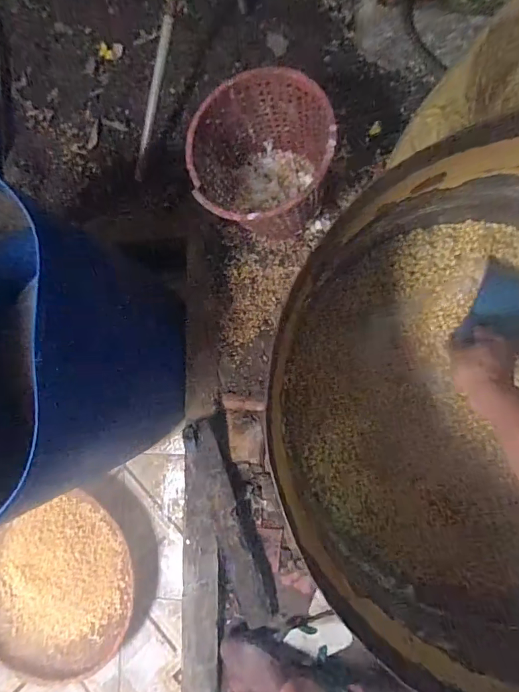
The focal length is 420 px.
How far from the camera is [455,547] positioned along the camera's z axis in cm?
63.9

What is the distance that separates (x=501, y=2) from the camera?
0.862 metres

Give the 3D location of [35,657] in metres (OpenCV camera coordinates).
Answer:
(-0.654, 0.908, 1.216)

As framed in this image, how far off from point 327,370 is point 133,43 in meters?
1.052

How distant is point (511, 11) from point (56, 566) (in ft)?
5.696

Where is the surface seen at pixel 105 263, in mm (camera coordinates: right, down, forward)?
(-350, -187, 943)

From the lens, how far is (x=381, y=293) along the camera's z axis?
678 millimetres

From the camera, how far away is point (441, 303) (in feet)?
2.151

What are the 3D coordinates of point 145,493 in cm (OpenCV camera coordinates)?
(-33.5, 43.2, 121.8)

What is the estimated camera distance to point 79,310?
90.0cm

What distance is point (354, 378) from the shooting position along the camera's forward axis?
685 mm

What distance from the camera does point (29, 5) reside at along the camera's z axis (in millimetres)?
1154

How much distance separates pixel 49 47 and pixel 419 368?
4.306ft

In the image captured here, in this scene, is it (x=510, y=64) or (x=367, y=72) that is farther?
(x=367, y=72)

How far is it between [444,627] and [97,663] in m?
1.052

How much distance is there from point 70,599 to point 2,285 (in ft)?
2.986

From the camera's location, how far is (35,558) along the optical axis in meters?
1.210

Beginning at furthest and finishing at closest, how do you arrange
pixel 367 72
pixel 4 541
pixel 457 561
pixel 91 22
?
pixel 4 541, pixel 91 22, pixel 367 72, pixel 457 561

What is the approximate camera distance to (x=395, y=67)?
100.1 centimetres

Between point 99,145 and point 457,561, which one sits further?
point 99,145

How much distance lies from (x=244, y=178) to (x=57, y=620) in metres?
1.337

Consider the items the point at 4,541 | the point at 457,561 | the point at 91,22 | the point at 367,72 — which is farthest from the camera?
the point at 4,541

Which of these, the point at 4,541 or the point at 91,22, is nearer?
the point at 91,22
